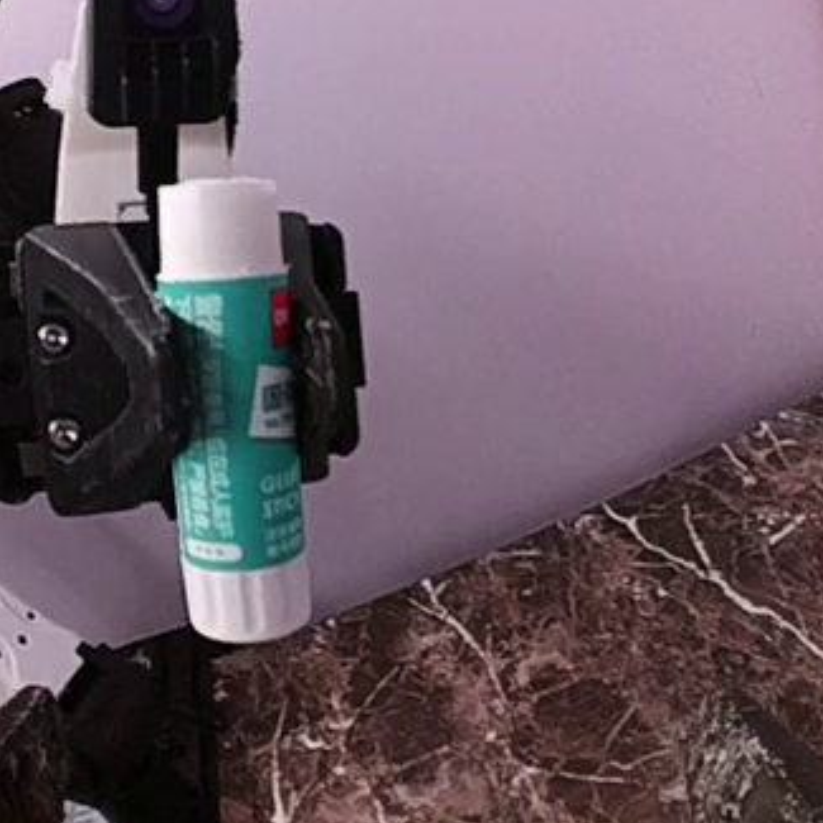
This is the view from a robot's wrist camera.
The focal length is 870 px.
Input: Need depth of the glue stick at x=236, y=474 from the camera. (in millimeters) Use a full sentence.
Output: In this image, the depth of the glue stick at x=236, y=474 is roughly 143 mm.
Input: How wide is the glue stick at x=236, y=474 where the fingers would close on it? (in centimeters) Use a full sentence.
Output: The estimated width of the glue stick at x=236, y=474 is 1.7 cm.
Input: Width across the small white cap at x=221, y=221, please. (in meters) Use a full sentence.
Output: A gripper closing on the small white cap at x=221, y=221 needs an opening of about 0.020 m.
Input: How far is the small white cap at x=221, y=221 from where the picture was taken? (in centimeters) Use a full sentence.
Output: Relative to the camera, the small white cap at x=221, y=221 sits at a depth of 14.2 cm.
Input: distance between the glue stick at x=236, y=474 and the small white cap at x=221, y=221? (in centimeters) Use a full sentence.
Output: A straight line from the glue stick at x=236, y=474 to the small white cap at x=221, y=221 would be 4.2 cm long.
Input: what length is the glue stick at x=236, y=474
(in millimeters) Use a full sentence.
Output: The real-world length of the glue stick at x=236, y=474 comes to approximately 81 mm.
